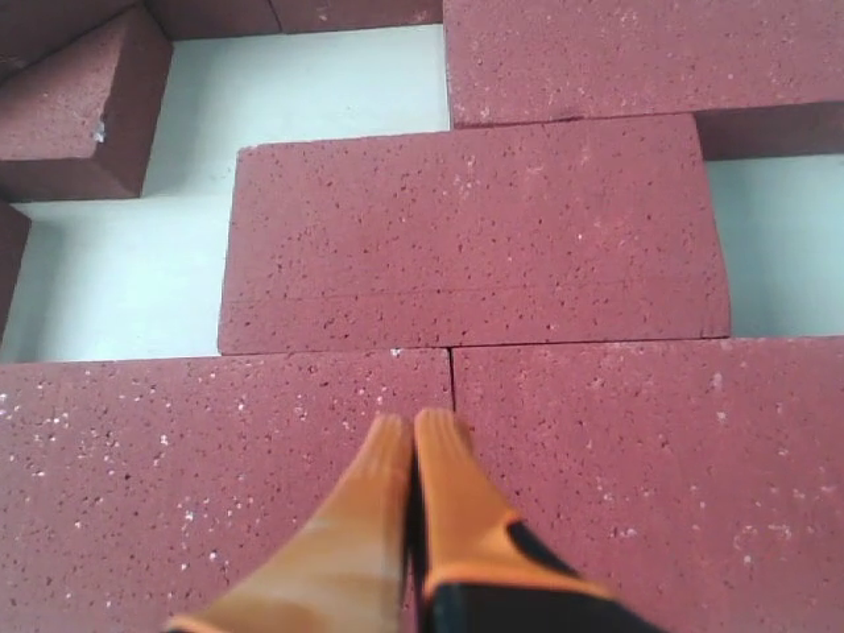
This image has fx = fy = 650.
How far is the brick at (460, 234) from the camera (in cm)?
31.5
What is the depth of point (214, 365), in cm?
30.4
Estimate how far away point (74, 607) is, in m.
0.274
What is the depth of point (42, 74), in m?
0.386
